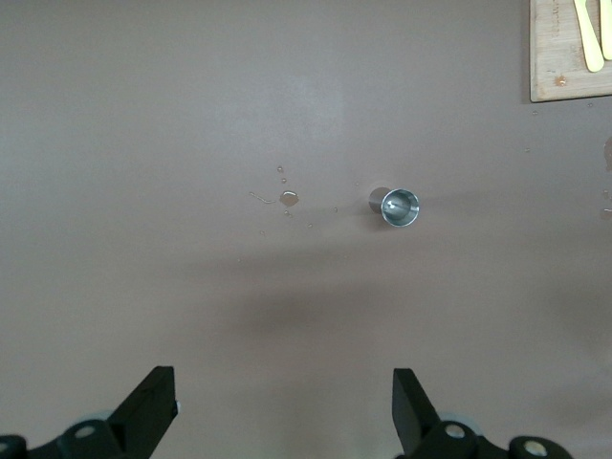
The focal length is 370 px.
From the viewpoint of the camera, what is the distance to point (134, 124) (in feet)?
1.791

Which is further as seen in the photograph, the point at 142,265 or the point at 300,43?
the point at 142,265

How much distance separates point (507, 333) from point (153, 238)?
598mm

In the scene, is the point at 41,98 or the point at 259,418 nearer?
the point at 41,98

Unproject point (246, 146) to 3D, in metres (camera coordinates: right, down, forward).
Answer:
(-0.094, -0.129, 0.554)

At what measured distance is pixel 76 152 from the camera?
1.812 feet

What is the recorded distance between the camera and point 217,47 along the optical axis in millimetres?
527

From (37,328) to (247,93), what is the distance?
511 millimetres

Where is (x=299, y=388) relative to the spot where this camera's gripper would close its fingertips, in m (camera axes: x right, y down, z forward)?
(-0.006, 0.203, 0.465)

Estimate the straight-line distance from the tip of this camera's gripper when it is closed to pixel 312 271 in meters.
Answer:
0.427

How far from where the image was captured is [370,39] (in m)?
0.528

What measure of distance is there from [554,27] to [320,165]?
376mm

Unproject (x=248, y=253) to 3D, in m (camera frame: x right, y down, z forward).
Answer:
(-0.096, 0.032, 0.585)

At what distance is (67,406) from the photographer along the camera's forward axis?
630 millimetres

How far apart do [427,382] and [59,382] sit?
2.054ft

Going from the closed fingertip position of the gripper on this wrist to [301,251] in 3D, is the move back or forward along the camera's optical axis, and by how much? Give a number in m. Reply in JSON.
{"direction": "forward", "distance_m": 0.420}

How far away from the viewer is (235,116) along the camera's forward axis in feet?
1.789

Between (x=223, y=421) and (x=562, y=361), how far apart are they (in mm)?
592

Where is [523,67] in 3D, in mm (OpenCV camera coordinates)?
(314, -243, 537)

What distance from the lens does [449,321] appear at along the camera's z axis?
24.05 inches

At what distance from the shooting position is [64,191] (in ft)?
1.847

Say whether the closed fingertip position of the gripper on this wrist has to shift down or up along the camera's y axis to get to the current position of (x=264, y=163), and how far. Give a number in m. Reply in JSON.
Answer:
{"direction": "up", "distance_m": 0.168}

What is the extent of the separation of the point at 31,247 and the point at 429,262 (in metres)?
0.632

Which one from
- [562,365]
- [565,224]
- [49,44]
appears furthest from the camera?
[562,365]

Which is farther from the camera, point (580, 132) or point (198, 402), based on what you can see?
point (198, 402)

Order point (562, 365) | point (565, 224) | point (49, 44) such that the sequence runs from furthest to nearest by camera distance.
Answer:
1. point (562, 365)
2. point (565, 224)
3. point (49, 44)

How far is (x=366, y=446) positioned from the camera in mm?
651
